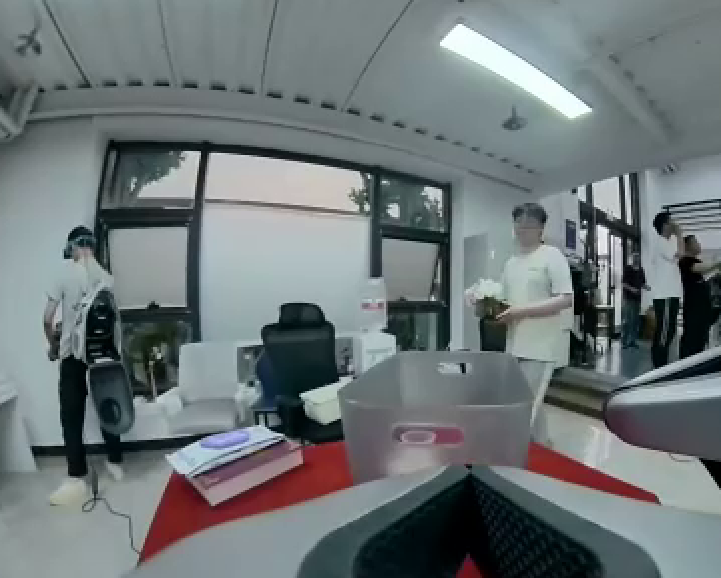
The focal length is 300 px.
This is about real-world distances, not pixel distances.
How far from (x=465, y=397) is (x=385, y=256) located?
275.7cm

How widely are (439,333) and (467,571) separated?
3358 millimetres

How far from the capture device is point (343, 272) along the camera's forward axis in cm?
314.8

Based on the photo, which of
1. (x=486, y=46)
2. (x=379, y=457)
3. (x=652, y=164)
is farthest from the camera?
(x=652, y=164)

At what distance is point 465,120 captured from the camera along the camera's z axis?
103.15 inches

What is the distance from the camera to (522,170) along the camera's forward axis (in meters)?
3.41

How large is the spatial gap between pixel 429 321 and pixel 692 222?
20.314 ft

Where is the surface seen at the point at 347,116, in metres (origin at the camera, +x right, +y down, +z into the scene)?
(-0.189, -1.605, 2.757)

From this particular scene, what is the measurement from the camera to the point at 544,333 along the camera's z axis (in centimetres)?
146.8

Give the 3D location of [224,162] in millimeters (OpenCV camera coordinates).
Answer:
(-1312, -1170, 2842)

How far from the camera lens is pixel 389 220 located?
3.30 meters

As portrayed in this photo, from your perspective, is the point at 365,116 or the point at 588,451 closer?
the point at 588,451

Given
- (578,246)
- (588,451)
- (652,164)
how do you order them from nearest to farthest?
(588,451), (652,164), (578,246)

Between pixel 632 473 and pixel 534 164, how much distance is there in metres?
3.50

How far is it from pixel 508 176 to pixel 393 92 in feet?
6.04

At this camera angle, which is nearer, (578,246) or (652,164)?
(652,164)

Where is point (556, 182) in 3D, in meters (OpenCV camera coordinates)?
(2.357, -1.432, 3.173)

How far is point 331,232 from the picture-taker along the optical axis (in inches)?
123.27

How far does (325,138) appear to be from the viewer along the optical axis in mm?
2776

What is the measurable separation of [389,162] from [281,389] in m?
2.44

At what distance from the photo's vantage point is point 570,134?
238.5 cm

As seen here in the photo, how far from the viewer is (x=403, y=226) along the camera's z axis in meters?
3.35

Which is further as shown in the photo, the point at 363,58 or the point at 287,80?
the point at 287,80
